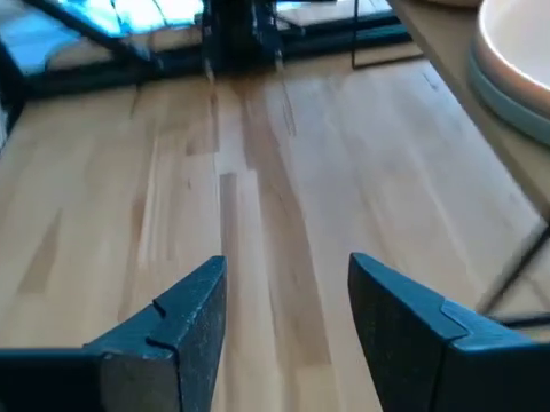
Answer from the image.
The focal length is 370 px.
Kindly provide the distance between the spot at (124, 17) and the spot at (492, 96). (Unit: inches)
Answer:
27.9 in
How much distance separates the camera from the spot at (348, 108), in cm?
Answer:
50.3 cm
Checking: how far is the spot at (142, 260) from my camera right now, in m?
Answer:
0.377 m
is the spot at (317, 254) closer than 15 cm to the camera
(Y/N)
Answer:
N
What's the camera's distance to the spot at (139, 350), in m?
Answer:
0.055 m
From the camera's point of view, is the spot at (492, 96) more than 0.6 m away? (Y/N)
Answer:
N
